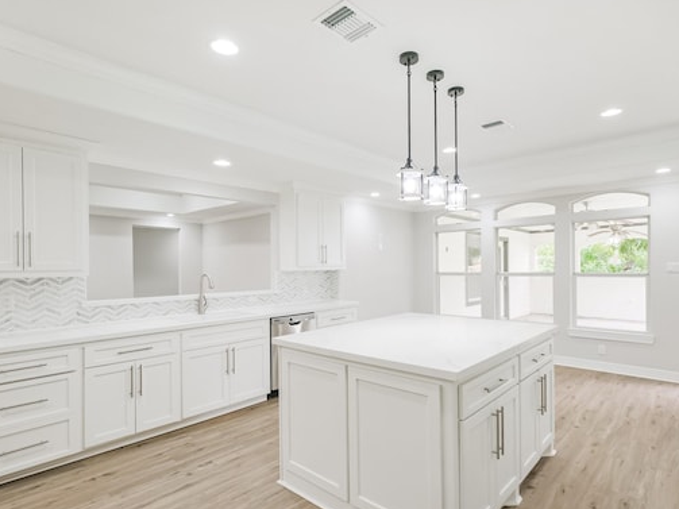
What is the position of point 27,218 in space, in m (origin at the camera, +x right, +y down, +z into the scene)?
(-2.19, -0.25, 2.99)

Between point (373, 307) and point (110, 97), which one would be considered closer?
point (110, 97)

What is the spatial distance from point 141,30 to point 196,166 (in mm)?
1862

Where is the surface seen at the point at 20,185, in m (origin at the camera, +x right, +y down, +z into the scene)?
(-2.22, -0.48, 2.97)

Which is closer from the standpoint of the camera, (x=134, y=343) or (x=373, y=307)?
(x=134, y=343)

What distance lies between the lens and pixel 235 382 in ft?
12.8

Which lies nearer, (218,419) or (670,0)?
(670,0)

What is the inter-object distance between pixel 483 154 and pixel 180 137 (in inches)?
126

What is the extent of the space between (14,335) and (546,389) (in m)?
3.77

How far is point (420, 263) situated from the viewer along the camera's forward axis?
7014 millimetres

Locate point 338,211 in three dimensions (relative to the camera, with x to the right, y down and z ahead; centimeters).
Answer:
(-1, -56, 533)

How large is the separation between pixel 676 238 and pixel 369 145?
3699 mm

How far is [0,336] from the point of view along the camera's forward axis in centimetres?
300

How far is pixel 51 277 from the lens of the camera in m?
3.17

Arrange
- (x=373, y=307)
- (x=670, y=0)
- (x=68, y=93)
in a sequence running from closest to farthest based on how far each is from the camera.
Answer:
(x=670, y=0) → (x=68, y=93) → (x=373, y=307)

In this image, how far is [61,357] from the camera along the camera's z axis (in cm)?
289

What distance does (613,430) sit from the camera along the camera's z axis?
327cm

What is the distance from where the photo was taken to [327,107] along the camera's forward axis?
3.23 meters

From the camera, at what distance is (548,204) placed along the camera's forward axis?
5.50 meters

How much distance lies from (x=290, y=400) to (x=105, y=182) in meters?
2.57

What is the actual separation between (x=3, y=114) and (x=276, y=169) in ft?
6.68

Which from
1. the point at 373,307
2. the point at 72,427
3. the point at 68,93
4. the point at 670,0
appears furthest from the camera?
the point at 373,307

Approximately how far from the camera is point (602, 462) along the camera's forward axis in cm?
275
